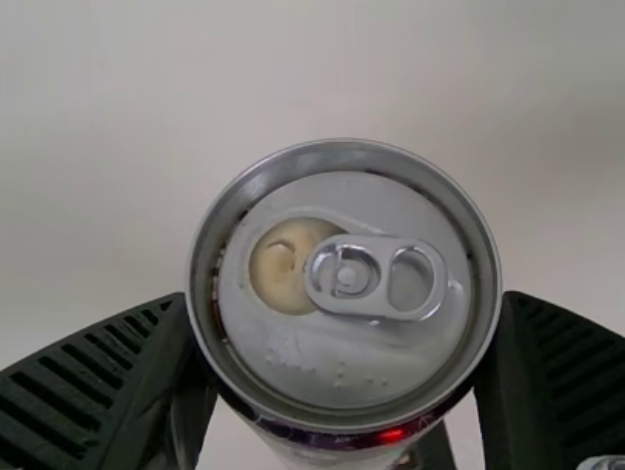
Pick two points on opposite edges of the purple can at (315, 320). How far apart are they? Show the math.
Actual size ≈ 5.9 cm
Edge pixels: (230, 403), (456, 183)
Apparent size = sqrt((456 - 230)^2 + (403 - 183)^2) = 315 px
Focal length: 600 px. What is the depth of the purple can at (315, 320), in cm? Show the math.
Depth = focal length * actual size / apparent size = 600 * 5.9 / 315 = 11.2 cm
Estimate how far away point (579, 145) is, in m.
0.40
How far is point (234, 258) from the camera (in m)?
0.11
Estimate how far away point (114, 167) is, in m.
0.34
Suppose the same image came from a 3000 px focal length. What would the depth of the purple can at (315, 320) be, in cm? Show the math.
Depth = focal length * actual size / apparent size = 3000 * 5.9 / 315 = 56.2 cm
